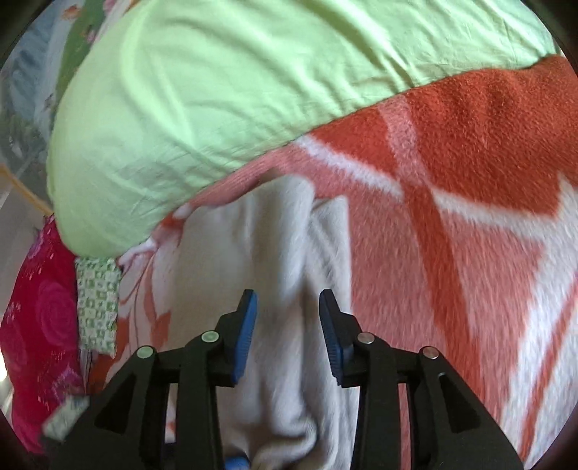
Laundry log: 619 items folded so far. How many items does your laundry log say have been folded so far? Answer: The log says 619 items have been folded so far.
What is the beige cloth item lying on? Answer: It is lying on a red and white patterned blanket.
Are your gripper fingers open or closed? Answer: Open
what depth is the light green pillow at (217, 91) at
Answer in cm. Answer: 19.5cm
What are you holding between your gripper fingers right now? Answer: Nothing is gripped
